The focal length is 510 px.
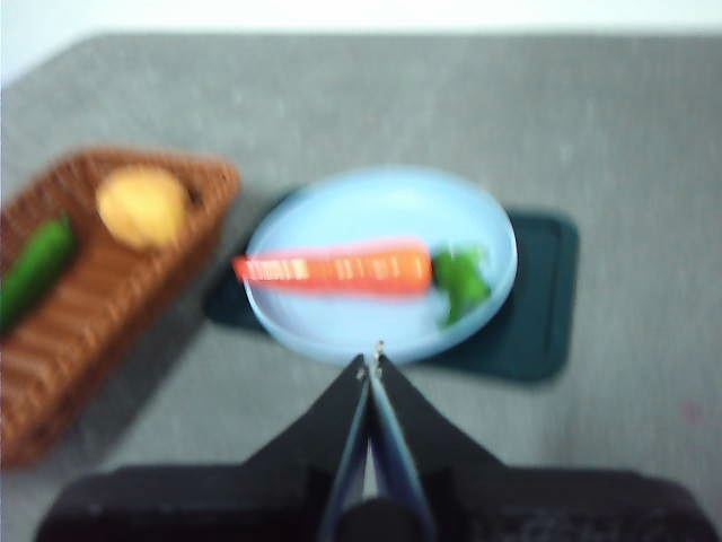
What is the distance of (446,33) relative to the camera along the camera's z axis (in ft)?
2.34

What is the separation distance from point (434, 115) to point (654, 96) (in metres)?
0.22

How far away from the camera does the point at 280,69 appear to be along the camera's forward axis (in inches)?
27.75

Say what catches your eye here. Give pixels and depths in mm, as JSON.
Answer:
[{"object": "carrot", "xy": [340, 270], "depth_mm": 352}, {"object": "plate", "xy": [279, 221], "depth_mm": 420}]

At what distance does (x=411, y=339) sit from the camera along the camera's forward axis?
34.6 centimetres

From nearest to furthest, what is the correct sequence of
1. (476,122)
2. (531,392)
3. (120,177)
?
(531,392)
(120,177)
(476,122)

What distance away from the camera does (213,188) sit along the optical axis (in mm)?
423

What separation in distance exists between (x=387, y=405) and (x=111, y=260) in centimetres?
41.6

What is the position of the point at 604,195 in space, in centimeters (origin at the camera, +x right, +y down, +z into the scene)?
(19.7, -6.2, 43.1)

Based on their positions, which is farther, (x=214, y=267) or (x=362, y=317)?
(x=214, y=267)

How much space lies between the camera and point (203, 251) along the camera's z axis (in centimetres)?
40.9

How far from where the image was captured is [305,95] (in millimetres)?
640

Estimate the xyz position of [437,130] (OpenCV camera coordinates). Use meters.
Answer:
(0.071, -0.147, 0.539)

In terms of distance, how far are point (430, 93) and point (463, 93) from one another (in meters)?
0.04

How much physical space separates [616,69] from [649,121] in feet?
0.38

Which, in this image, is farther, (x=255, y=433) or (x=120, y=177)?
(x=120, y=177)

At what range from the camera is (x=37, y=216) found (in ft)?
1.50

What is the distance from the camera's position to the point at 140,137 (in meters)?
0.62
